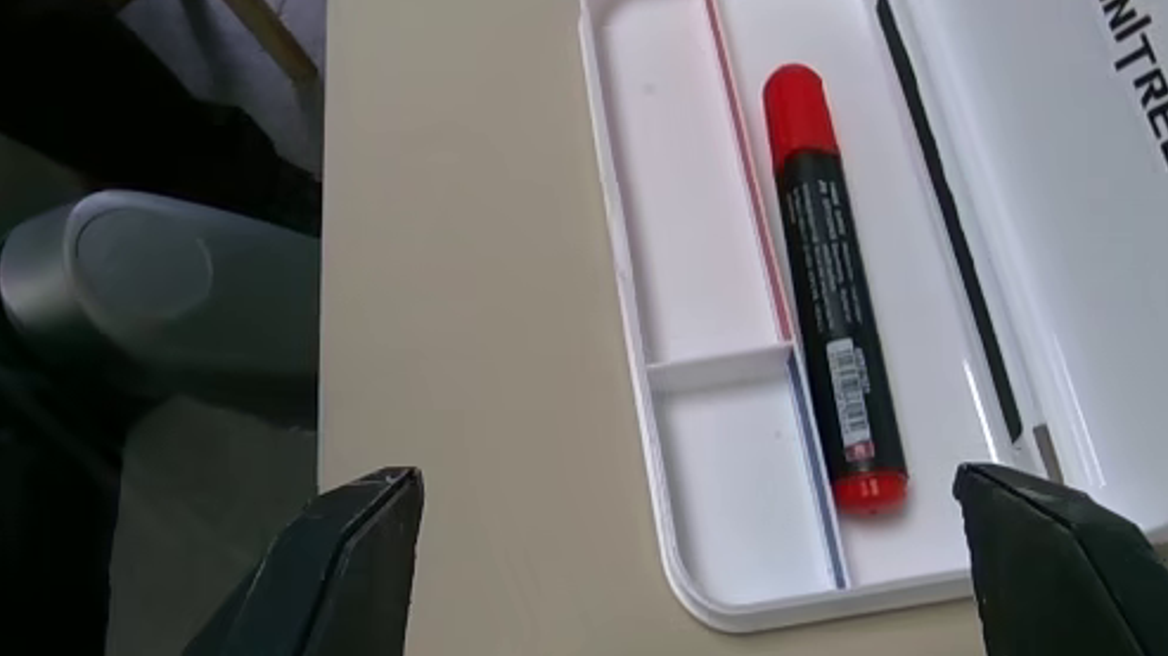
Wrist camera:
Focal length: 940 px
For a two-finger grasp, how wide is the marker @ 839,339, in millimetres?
18mm
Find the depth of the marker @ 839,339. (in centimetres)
22.0cm
